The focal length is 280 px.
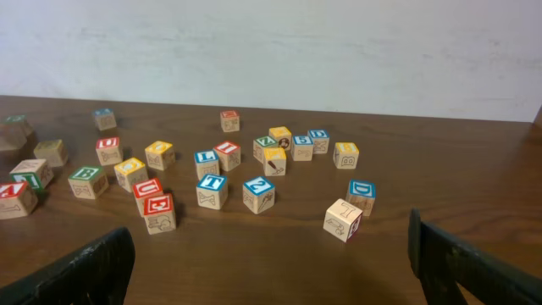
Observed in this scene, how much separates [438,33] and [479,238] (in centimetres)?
39.5

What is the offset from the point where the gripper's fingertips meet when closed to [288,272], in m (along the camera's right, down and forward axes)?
(0.020, 0.085, 0.176)

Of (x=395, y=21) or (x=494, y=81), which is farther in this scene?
(x=494, y=81)

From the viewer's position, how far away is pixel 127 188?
1.189 ft

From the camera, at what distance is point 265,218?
1.093 ft

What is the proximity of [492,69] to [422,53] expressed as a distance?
15.0 cm

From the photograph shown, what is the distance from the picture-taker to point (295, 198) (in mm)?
364

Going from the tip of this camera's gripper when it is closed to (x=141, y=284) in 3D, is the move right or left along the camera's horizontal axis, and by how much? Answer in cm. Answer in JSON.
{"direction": "left", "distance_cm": 11.9}

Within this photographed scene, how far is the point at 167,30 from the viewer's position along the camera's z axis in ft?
1.793

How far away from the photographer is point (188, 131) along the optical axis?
20.19 inches

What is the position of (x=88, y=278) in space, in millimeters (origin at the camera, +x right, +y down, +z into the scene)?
(-46, 33, 70)

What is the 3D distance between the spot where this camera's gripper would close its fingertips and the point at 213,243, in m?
0.222

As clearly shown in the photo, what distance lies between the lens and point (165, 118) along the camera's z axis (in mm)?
559

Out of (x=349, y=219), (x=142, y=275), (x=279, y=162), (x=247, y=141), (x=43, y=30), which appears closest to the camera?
(x=142, y=275)

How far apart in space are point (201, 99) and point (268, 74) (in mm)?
160

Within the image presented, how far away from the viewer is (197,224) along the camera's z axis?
1.052 ft

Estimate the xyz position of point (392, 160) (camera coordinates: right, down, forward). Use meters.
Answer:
(0.205, 0.015, 0.453)

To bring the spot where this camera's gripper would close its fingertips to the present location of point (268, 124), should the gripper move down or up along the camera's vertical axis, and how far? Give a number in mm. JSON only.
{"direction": "up", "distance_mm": 87}

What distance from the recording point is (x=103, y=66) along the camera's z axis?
1.935ft

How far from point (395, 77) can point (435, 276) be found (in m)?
0.564

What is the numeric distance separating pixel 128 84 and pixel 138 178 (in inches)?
13.31

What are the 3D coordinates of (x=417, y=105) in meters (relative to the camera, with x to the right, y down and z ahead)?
(0.327, -0.100, 0.598)

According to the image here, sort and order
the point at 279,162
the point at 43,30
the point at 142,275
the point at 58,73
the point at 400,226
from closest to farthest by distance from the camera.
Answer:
the point at 142,275 → the point at 400,226 → the point at 279,162 → the point at 43,30 → the point at 58,73

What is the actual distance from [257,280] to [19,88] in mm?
723

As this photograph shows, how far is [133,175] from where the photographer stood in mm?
355

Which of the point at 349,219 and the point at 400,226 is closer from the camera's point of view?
the point at 349,219
